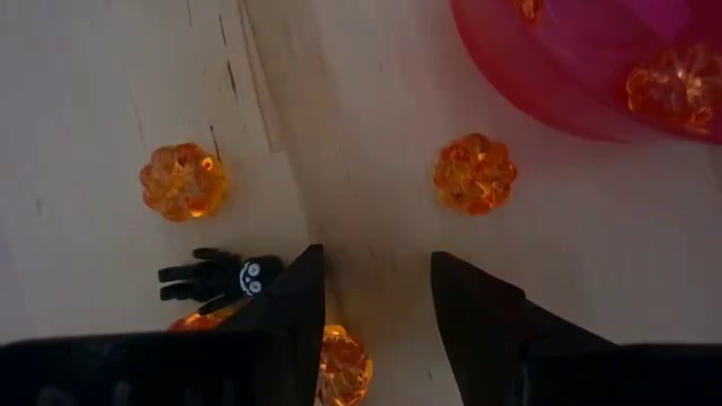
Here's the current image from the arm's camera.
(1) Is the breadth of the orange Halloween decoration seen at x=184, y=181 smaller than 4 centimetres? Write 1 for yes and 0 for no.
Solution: 1
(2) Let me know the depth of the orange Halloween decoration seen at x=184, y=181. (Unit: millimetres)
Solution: The distance between the lens and the orange Halloween decoration seen at x=184, y=181 is 106 millimetres.
